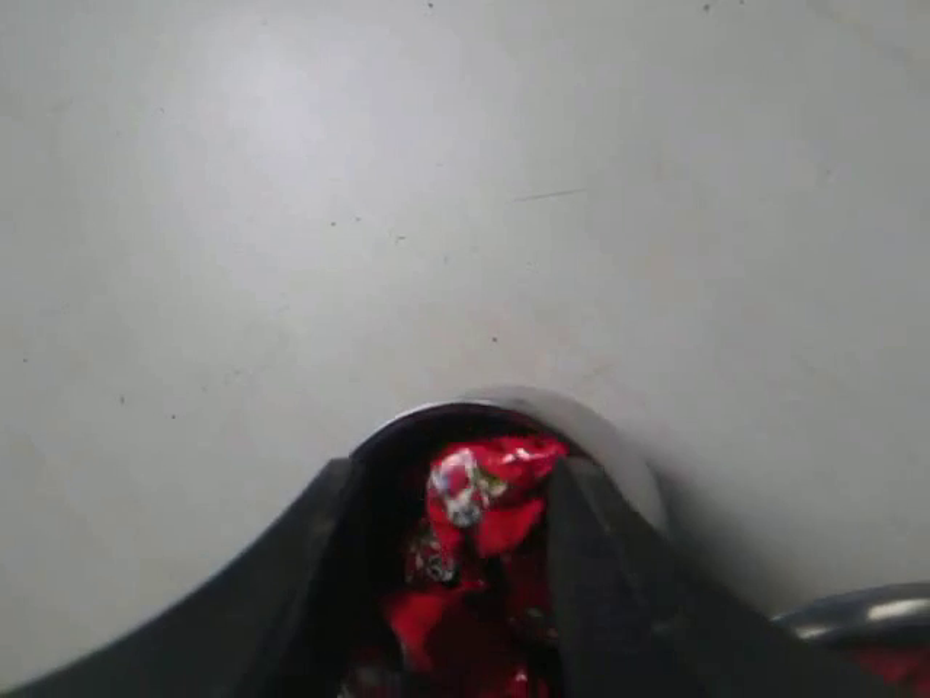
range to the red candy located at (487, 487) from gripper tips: 20 mm
